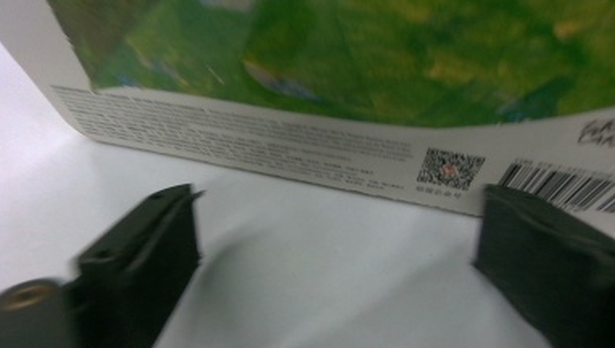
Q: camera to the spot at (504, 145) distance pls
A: 8.6 centimetres
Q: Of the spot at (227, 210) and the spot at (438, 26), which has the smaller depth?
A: the spot at (438, 26)
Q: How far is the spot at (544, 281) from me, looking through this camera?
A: 6.9 centimetres
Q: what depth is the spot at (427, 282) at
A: 10.3 centimetres
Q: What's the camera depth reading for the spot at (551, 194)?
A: 8.4 centimetres
